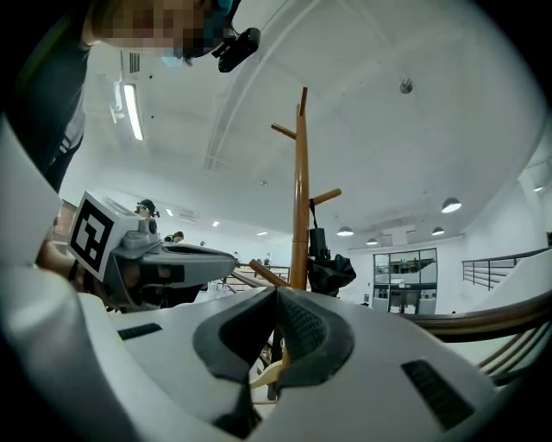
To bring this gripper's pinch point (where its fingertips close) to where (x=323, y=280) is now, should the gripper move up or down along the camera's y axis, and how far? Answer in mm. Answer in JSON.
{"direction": "down", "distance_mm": 42}

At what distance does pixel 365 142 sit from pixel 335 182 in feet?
4.51

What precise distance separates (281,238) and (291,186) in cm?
252.2

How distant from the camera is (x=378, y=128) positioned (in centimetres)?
174.9

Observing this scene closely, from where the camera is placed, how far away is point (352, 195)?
12.206ft

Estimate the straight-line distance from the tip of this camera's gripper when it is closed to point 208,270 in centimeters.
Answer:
7.1

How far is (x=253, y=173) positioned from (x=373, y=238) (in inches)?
236.44

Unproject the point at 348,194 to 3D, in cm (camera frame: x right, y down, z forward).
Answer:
(219.7, -83.5, 373.2)

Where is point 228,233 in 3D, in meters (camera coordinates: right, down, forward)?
(-2.067, 0.514, 5.380)

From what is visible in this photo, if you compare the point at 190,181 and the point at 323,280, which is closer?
the point at 323,280

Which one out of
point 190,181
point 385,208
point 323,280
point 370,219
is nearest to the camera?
point 323,280

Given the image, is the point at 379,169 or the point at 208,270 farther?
the point at 379,169

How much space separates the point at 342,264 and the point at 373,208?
16.864ft

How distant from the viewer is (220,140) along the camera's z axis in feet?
7.94

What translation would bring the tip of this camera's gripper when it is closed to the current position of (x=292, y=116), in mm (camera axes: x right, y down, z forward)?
(287, -1942, 1877)

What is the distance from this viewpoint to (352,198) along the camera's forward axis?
3863 millimetres

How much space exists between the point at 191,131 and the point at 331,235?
630.3 centimetres

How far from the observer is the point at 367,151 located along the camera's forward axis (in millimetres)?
2291

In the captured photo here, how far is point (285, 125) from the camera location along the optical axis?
2160mm

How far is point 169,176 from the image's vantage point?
3119 mm

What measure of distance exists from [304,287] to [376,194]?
449.6 cm

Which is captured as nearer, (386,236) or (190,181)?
(190,181)

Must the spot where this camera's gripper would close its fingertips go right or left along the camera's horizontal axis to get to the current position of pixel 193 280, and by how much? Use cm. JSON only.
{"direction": "left", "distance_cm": 8.0}

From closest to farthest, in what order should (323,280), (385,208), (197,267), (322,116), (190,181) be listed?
1. (197,267)
2. (323,280)
3. (322,116)
4. (190,181)
5. (385,208)

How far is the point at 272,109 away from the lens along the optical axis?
1.87m

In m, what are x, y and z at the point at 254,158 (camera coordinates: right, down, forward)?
(-0.540, -1.519, 2.939)

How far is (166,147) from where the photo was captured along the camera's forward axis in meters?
2.30
